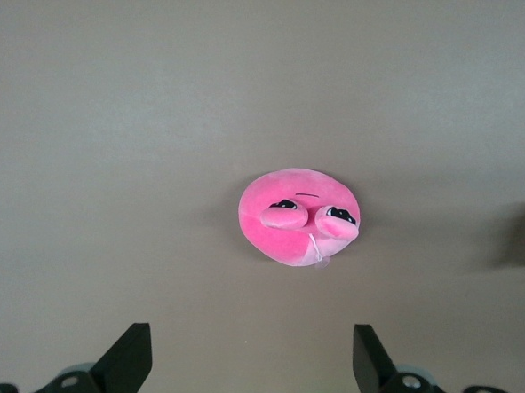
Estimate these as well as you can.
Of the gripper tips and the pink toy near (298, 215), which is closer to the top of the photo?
the pink toy near (298, 215)
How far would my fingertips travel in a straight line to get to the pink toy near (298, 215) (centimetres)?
28.1 cm
